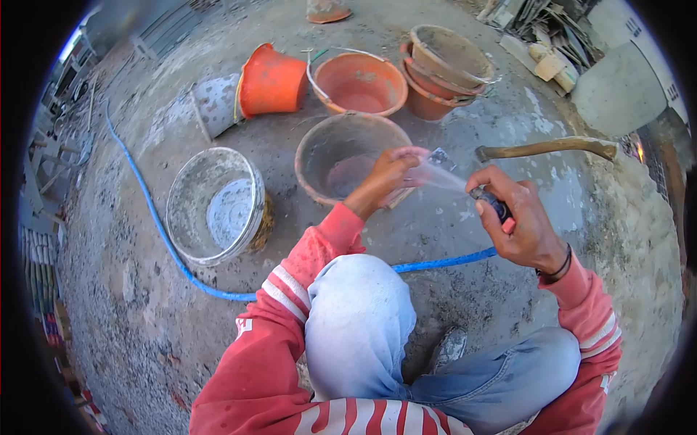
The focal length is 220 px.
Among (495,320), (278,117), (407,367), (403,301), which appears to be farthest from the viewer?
(278,117)

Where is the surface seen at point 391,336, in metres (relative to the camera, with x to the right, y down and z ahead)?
(0.032, 0.125, 0.216)

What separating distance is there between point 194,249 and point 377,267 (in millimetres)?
547

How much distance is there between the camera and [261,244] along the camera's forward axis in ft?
2.07

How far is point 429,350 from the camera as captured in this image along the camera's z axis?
56.9cm

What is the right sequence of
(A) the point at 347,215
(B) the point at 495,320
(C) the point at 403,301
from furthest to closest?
(B) the point at 495,320 > (A) the point at 347,215 > (C) the point at 403,301

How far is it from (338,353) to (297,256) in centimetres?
15.8

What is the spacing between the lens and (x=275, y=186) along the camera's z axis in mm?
706

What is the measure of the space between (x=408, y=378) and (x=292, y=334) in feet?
1.60

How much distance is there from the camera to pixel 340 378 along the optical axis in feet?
0.73

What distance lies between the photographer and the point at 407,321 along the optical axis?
0.23 meters

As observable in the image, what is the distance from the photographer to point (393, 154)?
37.3 centimetres

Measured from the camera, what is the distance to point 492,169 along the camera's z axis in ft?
0.67

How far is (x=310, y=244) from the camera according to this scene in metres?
0.33

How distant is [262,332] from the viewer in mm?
234

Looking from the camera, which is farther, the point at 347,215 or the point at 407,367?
the point at 407,367

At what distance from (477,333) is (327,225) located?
0.63 m

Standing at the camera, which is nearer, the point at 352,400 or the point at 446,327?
the point at 352,400

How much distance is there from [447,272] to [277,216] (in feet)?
1.88

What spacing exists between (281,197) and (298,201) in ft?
0.20

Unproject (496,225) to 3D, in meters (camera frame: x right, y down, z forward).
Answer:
(0.141, 0.005, 0.202)

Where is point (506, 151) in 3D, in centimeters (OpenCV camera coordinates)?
(46.3, -22.0, 57.5)

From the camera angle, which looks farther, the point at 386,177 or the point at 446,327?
the point at 446,327
